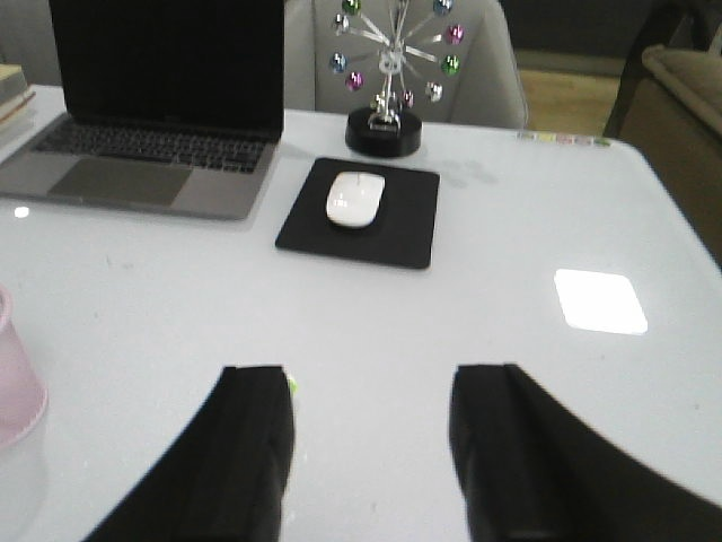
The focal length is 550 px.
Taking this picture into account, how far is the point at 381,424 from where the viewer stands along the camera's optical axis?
1.383 ft

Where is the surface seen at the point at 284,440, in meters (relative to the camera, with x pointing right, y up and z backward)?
(-0.013, -0.032, -0.099)

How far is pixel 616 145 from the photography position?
2.682 feet

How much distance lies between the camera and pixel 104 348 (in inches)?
18.14

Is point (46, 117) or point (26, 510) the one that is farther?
point (46, 117)

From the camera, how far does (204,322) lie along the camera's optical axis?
1.610 feet

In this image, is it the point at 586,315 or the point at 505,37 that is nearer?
the point at 586,315

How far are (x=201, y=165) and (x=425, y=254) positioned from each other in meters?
0.30

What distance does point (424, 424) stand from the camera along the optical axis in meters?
0.42

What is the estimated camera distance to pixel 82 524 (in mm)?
351

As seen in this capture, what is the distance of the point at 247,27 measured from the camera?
2.303ft

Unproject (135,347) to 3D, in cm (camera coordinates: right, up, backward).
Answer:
(-18.4, -7.4, -46.4)

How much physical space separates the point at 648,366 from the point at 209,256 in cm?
41.9

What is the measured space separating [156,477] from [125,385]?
15.41 inches

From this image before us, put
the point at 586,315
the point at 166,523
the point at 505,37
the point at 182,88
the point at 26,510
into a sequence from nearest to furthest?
the point at 166,523 → the point at 26,510 → the point at 586,315 → the point at 182,88 → the point at 505,37

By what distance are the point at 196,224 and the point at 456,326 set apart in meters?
0.30

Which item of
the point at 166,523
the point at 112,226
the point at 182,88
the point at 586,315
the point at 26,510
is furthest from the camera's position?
the point at 182,88

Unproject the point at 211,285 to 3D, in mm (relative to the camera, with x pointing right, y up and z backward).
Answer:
(-139, -26, -529)

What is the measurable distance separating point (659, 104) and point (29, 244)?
1.48m

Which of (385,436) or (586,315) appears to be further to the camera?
(586,315)

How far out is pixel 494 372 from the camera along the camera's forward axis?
0.11m

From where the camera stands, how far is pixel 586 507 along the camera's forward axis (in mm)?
70

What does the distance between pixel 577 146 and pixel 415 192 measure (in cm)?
29.1
